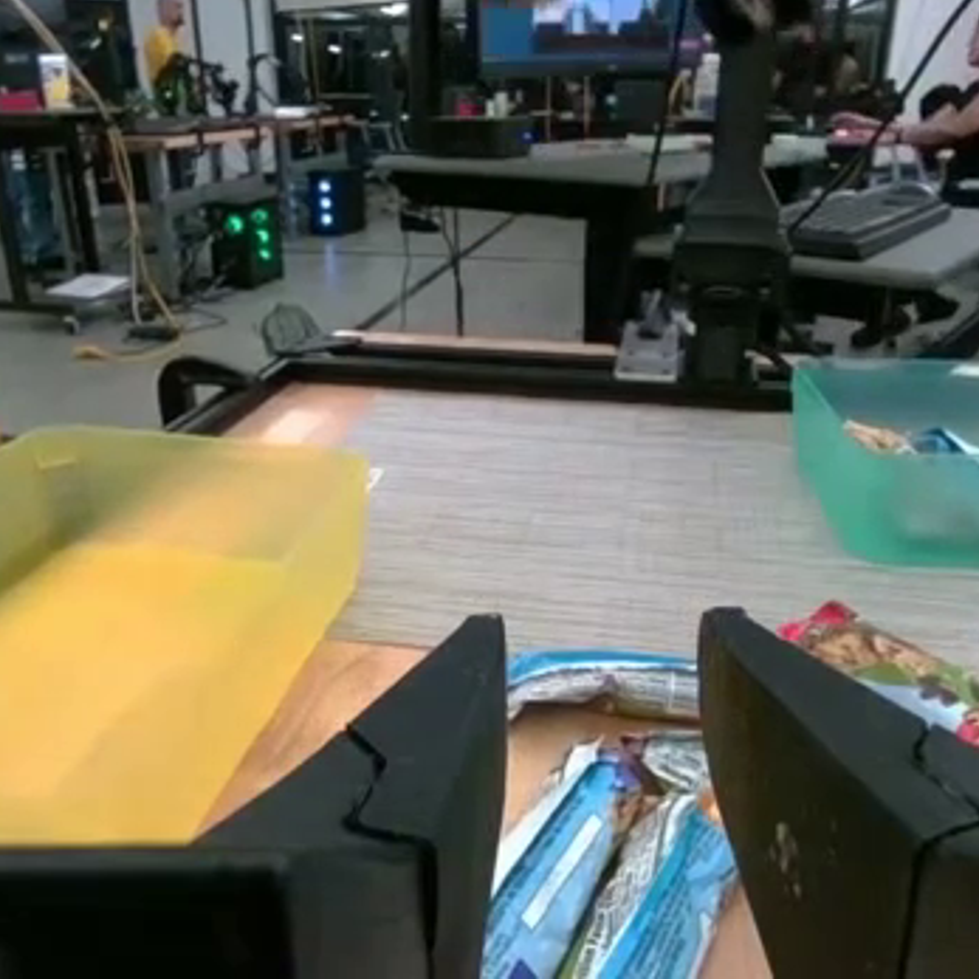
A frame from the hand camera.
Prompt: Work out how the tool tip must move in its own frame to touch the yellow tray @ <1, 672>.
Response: 23.5 centimetres to the left, 15.9 centimetres down, 24.7 centimetres forward

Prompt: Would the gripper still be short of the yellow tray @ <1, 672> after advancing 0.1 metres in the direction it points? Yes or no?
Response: yes

